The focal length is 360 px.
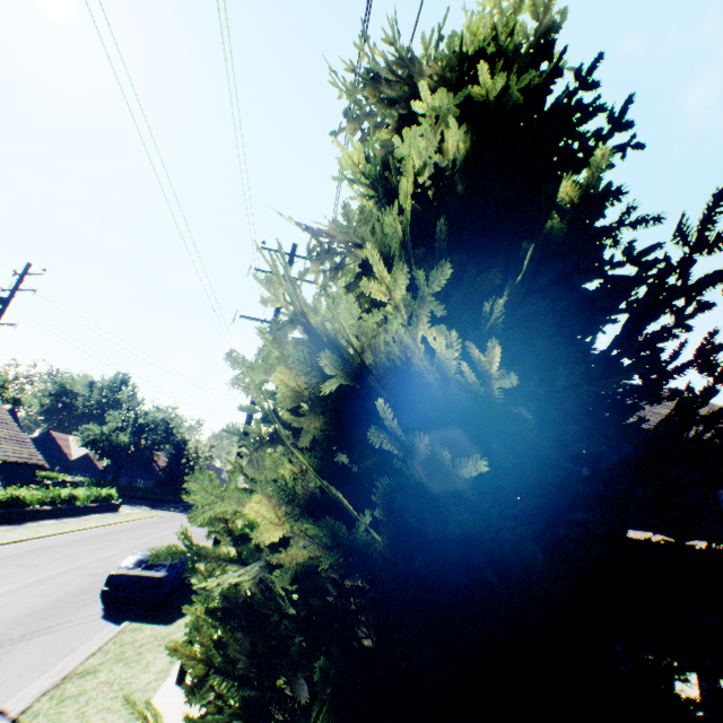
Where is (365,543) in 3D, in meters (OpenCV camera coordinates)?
(0.01, 0.64, 1.27)

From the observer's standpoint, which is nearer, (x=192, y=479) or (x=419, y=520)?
(x=419, y=520)

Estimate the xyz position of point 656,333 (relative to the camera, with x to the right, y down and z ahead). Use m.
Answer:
(1.62, -0.15, 1.98)

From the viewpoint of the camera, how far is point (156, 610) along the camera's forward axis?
38.8 feet

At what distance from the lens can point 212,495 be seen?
1.59 meters

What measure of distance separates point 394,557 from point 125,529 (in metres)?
32.8

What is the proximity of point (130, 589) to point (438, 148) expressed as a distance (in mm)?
14771

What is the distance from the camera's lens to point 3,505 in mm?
22078

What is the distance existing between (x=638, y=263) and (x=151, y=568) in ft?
50.0

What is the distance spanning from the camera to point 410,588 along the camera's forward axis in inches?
53.6

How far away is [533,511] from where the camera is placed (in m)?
1.57

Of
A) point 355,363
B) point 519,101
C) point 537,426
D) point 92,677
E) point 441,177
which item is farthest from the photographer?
point 92,677

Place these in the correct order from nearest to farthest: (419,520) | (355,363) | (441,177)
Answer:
(419,520) → (355,363) → (441,177)

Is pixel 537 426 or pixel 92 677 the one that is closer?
pixel 537 426

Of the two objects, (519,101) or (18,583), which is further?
(18,583)

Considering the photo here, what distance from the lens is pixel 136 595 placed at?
11391 millimetres

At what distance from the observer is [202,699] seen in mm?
2410

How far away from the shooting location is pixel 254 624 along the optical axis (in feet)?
6.49

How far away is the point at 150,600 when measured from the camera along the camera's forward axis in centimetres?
1147

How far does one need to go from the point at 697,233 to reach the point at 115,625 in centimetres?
1501

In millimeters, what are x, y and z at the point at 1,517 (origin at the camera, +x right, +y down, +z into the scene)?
(-21197, 9218, 21297)

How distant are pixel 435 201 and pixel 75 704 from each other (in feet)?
34.2

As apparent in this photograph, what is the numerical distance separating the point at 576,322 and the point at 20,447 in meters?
37.0
